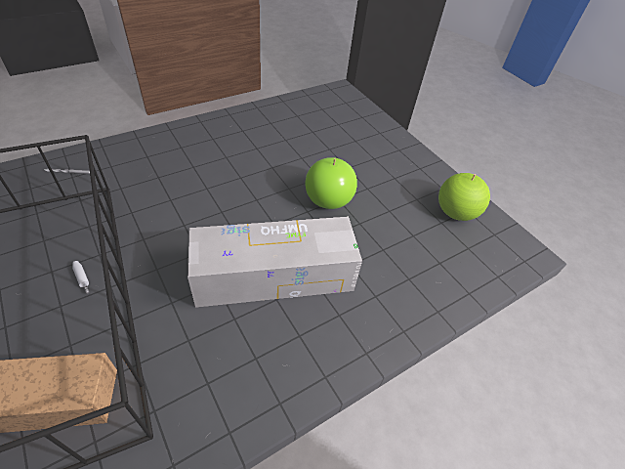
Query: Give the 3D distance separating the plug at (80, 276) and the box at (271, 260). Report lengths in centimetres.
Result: 23.2 centimetres
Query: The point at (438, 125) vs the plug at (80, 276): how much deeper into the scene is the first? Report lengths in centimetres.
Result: 194.2 centimetres
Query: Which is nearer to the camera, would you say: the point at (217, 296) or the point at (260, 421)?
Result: the point at (260, 421)
